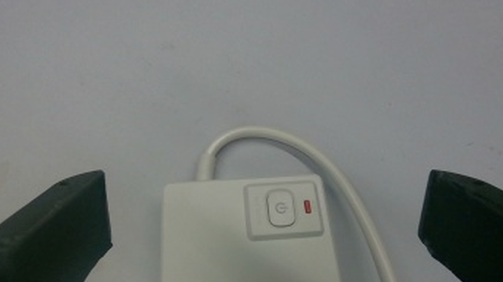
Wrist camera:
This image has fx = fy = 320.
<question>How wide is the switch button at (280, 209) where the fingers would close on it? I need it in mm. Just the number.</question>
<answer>13</answer>
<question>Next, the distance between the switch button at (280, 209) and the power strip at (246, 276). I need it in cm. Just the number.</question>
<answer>3.6</answer>
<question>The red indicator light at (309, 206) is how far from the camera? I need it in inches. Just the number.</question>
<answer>6.3</answer>
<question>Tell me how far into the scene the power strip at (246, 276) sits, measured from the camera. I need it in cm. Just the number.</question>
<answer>14.9</answer>
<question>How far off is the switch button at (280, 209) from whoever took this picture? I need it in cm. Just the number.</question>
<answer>15.9</answer>
